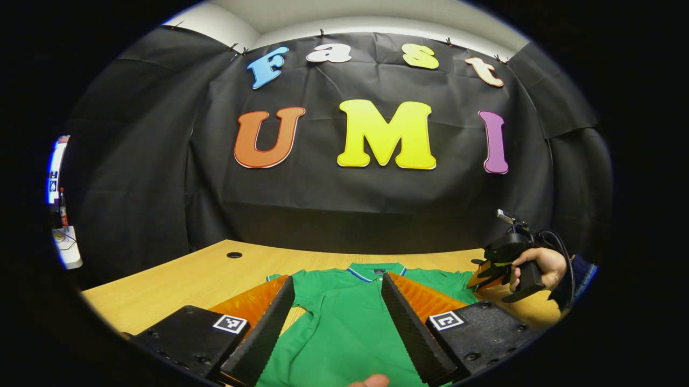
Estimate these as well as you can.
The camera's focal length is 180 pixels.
please estimate depth for point (x=427, y=234) ~0.568 m
Estimate how far from the lens point (x=337, y=95) is. ~0.563 m
What distance separates point (x=366, y=252) from the camera? ~0.577 m
How far is point (x=261, y=135) from where the picture was taken? ~0.570 m
What is the distance between the camera and point (x=274, y=100)? ~0.569 m
what is distance of point (x=227, y=298) to the camera ~0.241 m
